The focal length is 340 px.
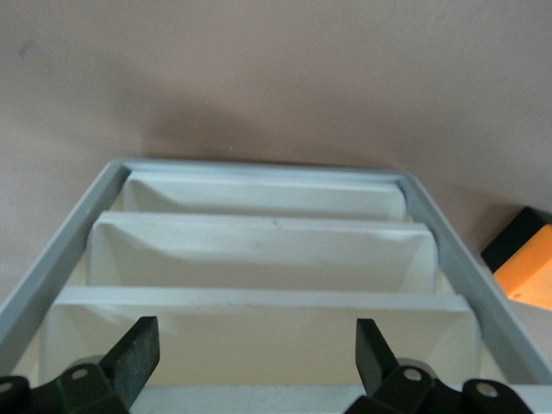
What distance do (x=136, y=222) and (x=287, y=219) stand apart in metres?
0.112

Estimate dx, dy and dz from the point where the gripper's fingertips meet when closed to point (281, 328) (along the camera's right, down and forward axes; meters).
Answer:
(0.012, 0.013, 0.050)

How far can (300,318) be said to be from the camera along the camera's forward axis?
0.688ft

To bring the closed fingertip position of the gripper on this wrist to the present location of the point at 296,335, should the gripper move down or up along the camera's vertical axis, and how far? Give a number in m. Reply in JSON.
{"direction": "down", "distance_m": 0.020}

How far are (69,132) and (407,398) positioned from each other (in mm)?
338

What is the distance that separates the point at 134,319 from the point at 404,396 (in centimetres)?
16.7

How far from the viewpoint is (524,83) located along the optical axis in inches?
10.79

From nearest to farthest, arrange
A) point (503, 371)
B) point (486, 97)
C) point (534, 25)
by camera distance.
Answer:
point (503, 371)
point (534, 25)
point (486, 97)

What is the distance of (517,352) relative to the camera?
17.5cm

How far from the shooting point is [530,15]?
0.246m

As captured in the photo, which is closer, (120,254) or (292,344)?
(292,344)

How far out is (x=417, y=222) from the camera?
28.1 cm

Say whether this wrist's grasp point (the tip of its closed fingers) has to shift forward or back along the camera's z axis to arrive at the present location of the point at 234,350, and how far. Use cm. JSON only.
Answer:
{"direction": "forward", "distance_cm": 6.0}

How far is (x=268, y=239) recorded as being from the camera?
0.849ft

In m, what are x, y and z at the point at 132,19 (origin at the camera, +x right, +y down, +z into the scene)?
(-0.111, -0.146, 0.252)

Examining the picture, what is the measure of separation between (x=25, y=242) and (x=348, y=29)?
1.365ft

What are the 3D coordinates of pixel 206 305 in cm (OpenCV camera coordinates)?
(-4.3, 5.7, 20.0)

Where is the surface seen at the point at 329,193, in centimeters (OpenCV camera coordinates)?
(4.7, -1.6, 31.0)

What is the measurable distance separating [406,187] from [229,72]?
0.186 meters

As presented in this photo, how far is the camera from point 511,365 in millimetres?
178

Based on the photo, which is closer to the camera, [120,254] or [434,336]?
[434,336]

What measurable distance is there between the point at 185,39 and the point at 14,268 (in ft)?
1.206

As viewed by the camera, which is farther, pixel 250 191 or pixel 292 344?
pixel 250 191

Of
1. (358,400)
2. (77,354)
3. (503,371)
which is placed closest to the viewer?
(358,400)

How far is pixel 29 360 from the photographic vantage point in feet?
0.583

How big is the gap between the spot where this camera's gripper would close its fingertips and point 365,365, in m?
0.054

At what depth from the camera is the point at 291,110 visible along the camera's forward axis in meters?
0.292
